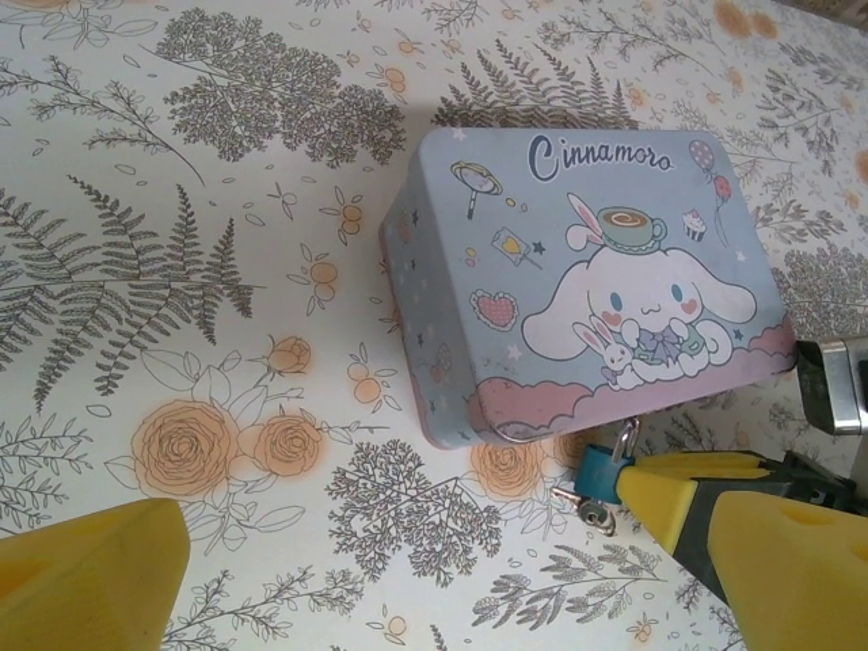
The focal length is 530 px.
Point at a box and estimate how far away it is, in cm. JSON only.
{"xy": [583, 284], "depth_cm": 21.5}
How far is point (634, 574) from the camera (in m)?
0.27
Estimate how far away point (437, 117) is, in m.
0.31
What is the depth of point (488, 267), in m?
0.20
